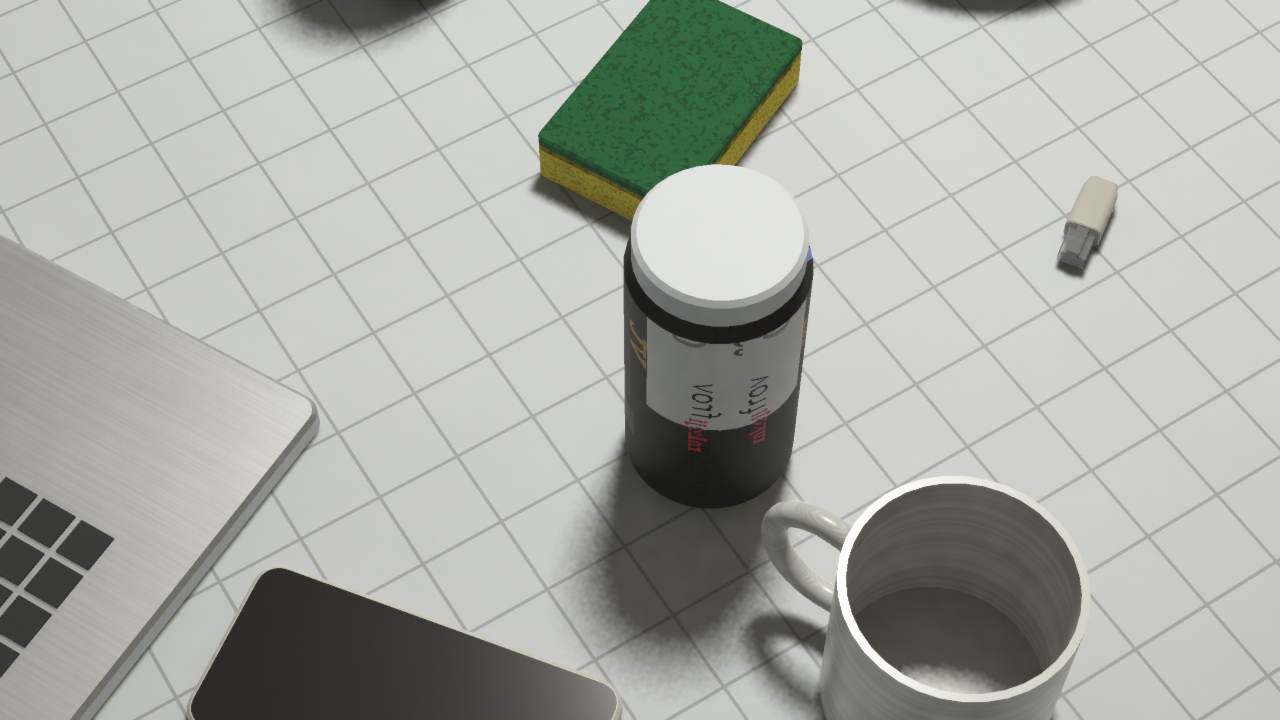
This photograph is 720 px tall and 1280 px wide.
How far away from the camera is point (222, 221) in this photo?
93.5 centimetres

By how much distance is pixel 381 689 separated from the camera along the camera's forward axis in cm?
80.6

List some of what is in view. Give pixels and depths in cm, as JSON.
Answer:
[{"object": "jar", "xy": [714, 334], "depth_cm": 75.1}, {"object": "plug", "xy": [1087, 220], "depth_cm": 92.0}]

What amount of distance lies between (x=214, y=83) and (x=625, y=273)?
298 millimetres

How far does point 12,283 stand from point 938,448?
0.392 metres

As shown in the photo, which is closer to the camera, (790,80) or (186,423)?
(186,423)

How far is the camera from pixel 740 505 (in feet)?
2.817

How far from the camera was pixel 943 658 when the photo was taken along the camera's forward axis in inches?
32.20

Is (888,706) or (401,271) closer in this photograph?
(888,706)

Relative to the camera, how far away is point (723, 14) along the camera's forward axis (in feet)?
3.161

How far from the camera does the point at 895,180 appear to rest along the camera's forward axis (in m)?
0.948

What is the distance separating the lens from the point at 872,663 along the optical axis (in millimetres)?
730

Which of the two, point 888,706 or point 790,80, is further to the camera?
point 790,80

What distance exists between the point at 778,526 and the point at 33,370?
12.52 inches

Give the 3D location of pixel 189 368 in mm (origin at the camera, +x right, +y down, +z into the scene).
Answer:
(-184, 3, 880)

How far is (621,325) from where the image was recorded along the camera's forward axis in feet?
2.971

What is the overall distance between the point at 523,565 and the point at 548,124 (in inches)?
7.93

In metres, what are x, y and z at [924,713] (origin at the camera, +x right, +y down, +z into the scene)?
(0.097, 0.121, 0.735)
